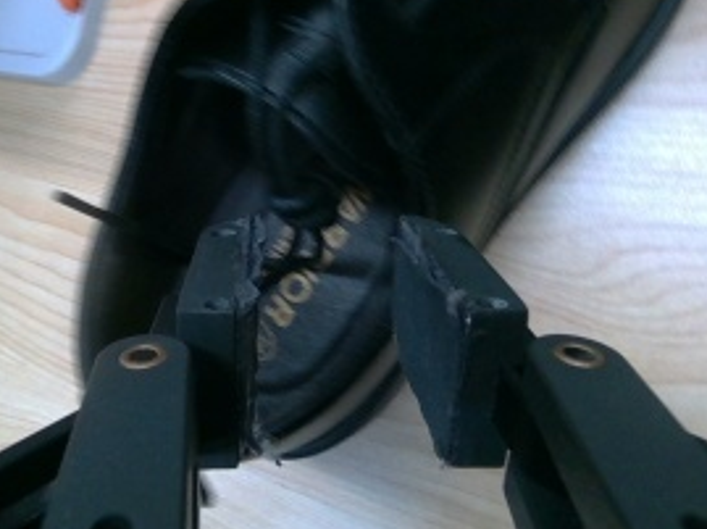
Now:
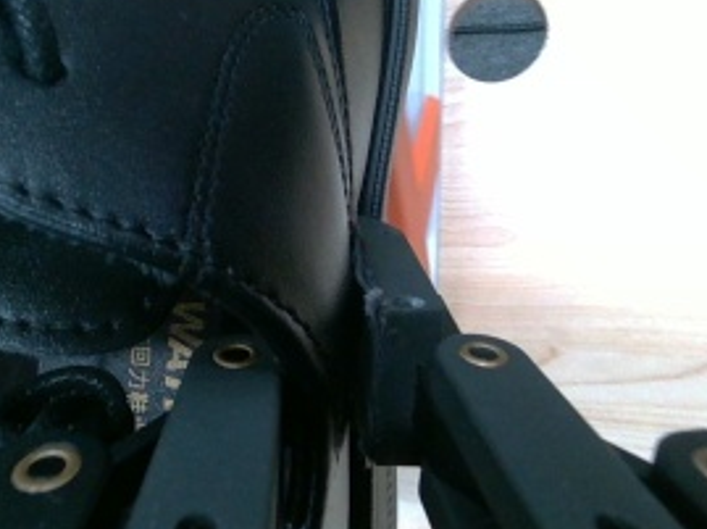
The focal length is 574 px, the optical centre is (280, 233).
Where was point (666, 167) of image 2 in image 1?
out of view
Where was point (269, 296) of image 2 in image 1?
moved
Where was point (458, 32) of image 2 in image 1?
out of view
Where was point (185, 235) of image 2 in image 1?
moved
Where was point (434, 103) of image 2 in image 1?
out of view
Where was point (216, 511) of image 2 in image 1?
on the gripper
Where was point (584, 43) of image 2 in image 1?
out of view
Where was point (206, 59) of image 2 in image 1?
moved
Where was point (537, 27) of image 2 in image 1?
out of view
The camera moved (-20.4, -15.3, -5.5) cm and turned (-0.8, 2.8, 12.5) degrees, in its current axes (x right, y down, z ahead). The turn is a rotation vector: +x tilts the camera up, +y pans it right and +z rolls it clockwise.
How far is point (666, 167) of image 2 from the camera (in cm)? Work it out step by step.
In image 1: out of view, so can't triangulate
Depth by eye ≈ 27.0 cm
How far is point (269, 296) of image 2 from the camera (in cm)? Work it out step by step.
In image 1: it moved, so can't triangulate
Depth by eye ≈ 7.3 cm
